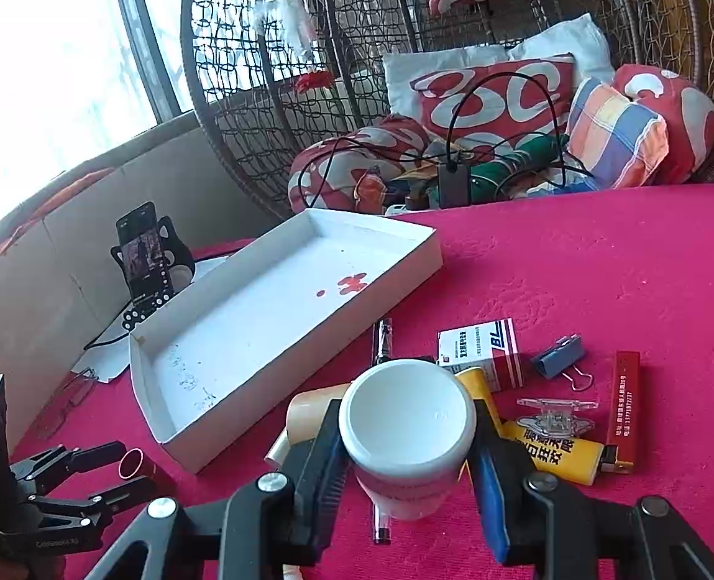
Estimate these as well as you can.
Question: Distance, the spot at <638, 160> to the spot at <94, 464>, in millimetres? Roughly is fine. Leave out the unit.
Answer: 638

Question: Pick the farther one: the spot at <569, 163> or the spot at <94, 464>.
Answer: spot at <569, 163>

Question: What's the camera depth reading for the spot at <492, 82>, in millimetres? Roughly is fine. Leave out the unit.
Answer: 730

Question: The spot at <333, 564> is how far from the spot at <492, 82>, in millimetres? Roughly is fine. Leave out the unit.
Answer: 887

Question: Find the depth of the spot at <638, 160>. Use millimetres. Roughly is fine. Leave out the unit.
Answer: 344

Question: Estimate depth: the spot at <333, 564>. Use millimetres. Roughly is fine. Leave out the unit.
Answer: 168

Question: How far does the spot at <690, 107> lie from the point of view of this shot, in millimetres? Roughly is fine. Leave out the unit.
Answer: 281

